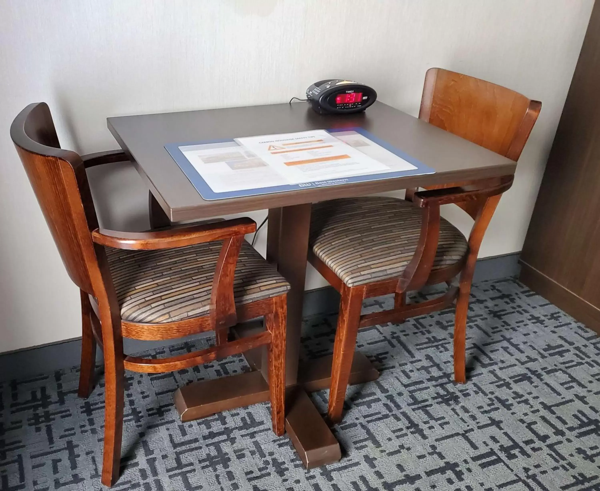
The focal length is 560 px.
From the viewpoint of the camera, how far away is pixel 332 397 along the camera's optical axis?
161 cm

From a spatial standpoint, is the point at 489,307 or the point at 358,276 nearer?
the point at 358,276

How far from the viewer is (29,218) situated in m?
1.58

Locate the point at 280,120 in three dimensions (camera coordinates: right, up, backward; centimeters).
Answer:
(-5, 34, -155)

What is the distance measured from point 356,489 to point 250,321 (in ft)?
2.38

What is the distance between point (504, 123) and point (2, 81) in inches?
51.4

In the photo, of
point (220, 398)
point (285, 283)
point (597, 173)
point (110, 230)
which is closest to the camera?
point (110, 230)

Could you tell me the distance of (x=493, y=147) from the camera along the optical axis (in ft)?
5.23

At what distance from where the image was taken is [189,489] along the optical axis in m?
1.42

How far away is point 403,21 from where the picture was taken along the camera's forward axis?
5.80 ft

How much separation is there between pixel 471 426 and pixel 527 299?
84 centimetres

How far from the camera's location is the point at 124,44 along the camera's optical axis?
4.79 ft

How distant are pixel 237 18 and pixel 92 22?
1.24 feet

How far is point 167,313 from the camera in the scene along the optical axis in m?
1.25

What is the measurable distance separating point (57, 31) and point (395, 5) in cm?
97

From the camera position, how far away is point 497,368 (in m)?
1.92

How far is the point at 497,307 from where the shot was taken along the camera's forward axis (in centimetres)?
226

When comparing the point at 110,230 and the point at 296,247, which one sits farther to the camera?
the point at 296,247

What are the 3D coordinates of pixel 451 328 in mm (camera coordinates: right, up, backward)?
(564, -310, -2098)

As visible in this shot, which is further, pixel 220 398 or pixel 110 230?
pixel 220 398

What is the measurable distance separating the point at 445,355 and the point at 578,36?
1.25 meters

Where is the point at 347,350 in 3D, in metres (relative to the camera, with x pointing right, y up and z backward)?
(0.13, -0.29, -1.54)

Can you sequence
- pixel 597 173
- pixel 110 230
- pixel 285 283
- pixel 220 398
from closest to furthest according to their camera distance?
pixel 110 230, pixel 285 283, pixel 220 398, pixel 597 173
